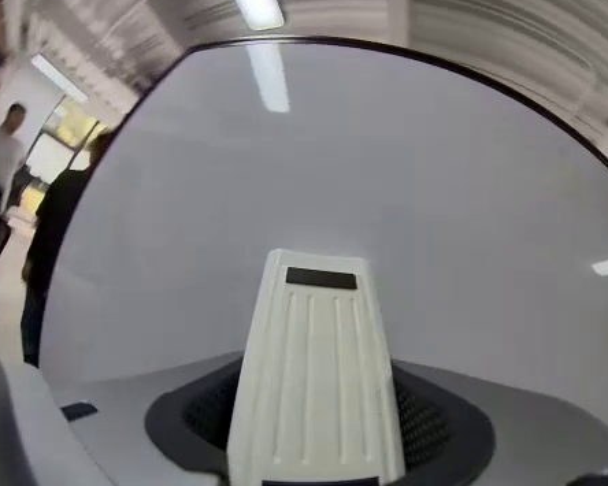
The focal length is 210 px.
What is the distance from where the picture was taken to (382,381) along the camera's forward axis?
7.4 cm

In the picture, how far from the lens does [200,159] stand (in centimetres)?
15.9

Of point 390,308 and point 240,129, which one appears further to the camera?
point 240,129

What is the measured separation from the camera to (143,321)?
0.427ft

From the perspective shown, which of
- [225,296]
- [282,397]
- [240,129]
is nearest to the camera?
[282,397]

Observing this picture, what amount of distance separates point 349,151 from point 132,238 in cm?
19.4

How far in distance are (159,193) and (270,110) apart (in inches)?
4.70

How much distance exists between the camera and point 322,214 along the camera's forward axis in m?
0.121

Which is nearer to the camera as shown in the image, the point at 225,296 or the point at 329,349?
the point at 329,349

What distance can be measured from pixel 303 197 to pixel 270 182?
0.027 m

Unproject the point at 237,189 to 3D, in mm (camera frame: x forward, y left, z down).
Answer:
(140, 47, -37)

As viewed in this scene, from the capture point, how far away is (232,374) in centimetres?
7.7

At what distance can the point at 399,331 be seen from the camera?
0.308 ft

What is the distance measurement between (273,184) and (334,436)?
138 millimetres

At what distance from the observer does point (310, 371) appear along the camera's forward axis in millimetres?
78

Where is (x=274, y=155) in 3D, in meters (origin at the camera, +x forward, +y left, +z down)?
(0.141, 0.021, -0.063)

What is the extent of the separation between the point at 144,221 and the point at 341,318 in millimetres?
178

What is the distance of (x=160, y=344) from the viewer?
12.2 centimetres

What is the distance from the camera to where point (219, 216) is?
0.137 m

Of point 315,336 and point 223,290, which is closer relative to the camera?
point 315,336

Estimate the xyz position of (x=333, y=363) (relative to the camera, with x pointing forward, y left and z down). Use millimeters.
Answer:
(80, -12, 52)

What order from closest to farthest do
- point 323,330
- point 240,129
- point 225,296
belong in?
point 323,330 < point 225,296 < point 240,129

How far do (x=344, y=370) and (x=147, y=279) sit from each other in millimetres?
153
